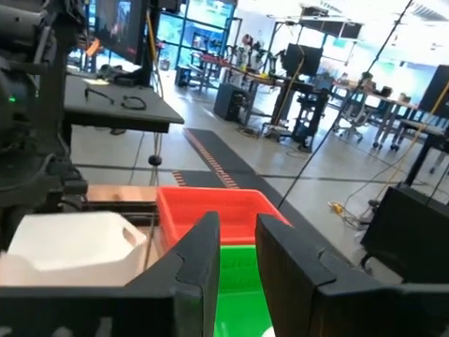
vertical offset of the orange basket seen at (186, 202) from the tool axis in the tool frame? The up/down move of the end effector in its own frame that lines it up with the orange basket seen at (186, 202) is 0.132 meters down.
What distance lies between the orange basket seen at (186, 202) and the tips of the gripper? roughly 0.314 meters
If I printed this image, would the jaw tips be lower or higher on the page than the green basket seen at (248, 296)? In the image, the jaw tips appear higher than the green basket seen at (248, 296).
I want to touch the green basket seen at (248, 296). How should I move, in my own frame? 0.029 meters right, 0.196 meters down and 0.175 meters forward to get there.
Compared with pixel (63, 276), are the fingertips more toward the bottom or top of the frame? The fingertips are closer to the top edge than pixel (63, 276).
